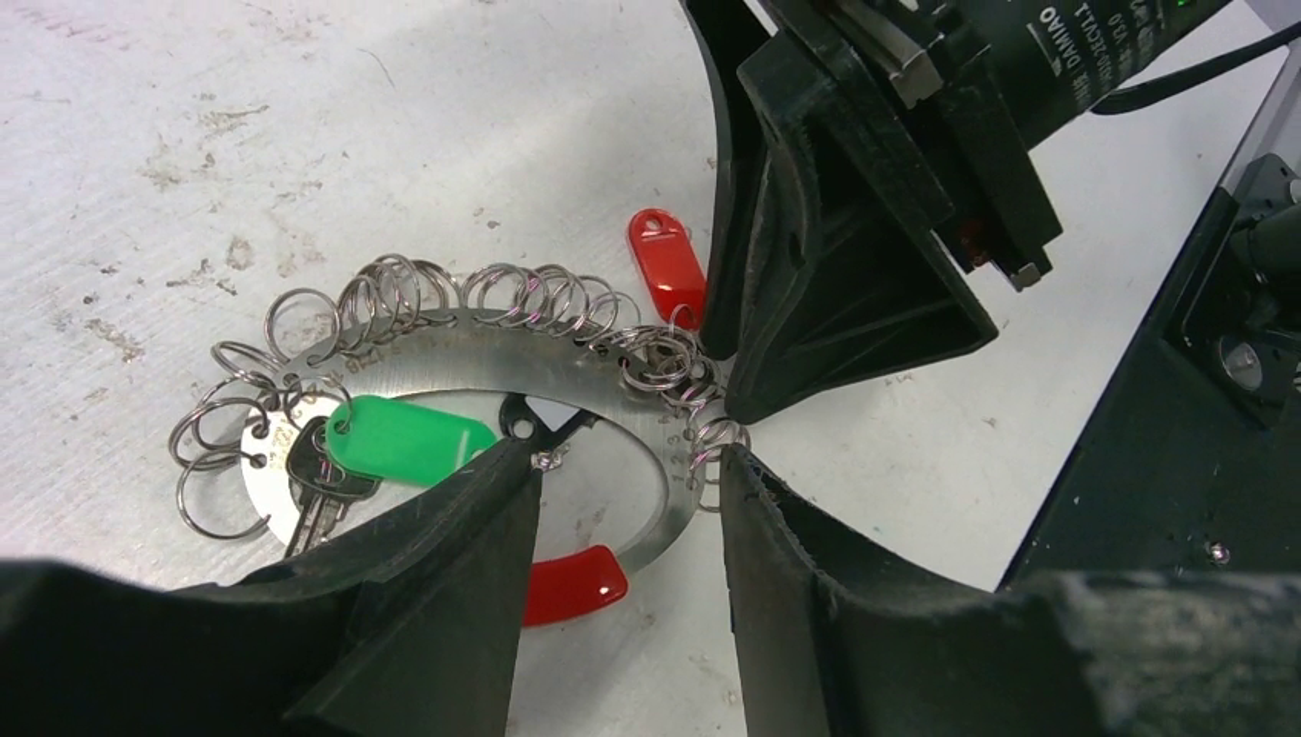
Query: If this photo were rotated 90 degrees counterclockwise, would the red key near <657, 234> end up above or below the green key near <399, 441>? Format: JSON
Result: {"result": "above"}
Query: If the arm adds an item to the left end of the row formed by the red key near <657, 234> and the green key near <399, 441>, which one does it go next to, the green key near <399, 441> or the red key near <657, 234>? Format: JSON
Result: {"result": "the green key"}
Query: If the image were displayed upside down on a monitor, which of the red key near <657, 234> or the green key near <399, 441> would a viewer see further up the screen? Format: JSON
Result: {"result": "the green key"}
